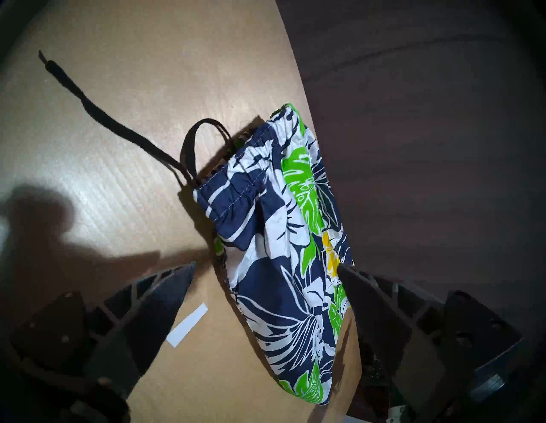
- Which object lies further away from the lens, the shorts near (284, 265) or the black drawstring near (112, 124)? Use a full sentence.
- Seen from the camera, of the shorts near (284, 265) and the black drawstring near (112, 124) the further one is the shorts.
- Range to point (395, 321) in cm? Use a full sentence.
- The distance between the lens and point (395, 321) is 6.4 cm.
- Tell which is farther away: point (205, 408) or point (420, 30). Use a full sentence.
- Between point (205, 408) and point (420, 30), the one lying at greater depth is point (420, 30).
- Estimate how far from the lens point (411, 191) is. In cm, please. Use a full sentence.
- The camera depth at point (411, 191) is 82.5 cm.
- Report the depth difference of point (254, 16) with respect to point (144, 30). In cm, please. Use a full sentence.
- Seen from the camera, point (254, 16) lies further off than point (144, 30) by about 11.7 cm.
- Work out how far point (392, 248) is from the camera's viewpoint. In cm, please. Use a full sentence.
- The picture puts point (392, 248) at a depth of 101.0 cm.
